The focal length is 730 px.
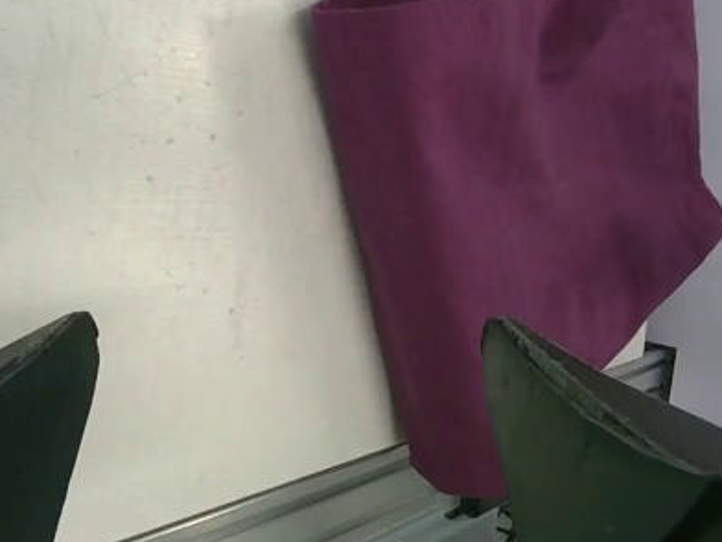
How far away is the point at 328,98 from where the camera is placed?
37.9 centimetres

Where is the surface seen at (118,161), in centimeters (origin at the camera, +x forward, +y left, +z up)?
(30.2, 10.3, 4.7)

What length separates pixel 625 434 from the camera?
0.088 metres

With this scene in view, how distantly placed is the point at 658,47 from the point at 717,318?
0.378 m

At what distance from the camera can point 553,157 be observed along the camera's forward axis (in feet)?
1.585

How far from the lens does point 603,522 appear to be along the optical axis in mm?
91

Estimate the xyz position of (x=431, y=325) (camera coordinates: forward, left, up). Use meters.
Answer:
(0.401, -0.038, -0.029)

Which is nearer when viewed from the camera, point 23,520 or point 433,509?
point 23,520

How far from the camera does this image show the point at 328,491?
1.464ft

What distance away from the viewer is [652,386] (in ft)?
2.781

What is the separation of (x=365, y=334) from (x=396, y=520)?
0.149m

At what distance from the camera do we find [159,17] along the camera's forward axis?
30.4 centimetres

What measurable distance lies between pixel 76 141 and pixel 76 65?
3.0cm

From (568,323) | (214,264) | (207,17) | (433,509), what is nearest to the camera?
(207,17)

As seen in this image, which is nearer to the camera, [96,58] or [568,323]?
[96,58]

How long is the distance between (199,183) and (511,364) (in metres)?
0.234

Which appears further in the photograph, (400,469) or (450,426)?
(400,469)

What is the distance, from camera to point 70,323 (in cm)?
13.4

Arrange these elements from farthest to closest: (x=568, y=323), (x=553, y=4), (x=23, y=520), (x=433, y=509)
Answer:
(x=433, y=509), (x=568, y=323), (x=553, y=4), (x=23, y=520)

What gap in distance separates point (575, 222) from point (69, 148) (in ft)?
1.166

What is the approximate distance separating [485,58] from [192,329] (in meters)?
0.196

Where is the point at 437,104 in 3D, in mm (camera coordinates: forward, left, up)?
(350, -37, 81)

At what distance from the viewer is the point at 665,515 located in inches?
2.93
